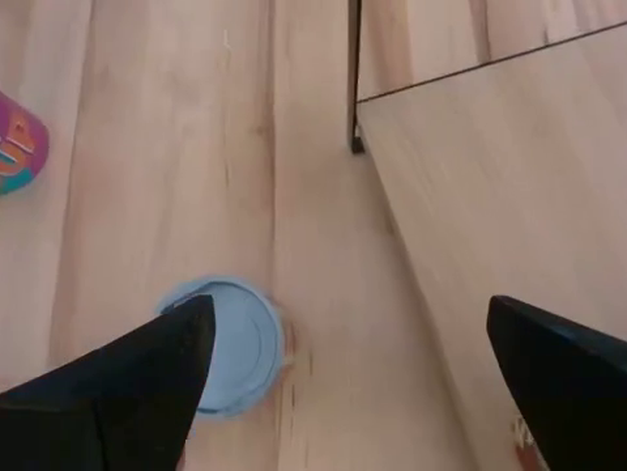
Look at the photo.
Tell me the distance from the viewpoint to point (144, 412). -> Somewhere near 7.2 centimeters.
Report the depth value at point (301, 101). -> The depth is 28.4 centimeters.
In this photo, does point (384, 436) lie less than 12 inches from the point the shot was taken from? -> yes
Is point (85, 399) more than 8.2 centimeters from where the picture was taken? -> no
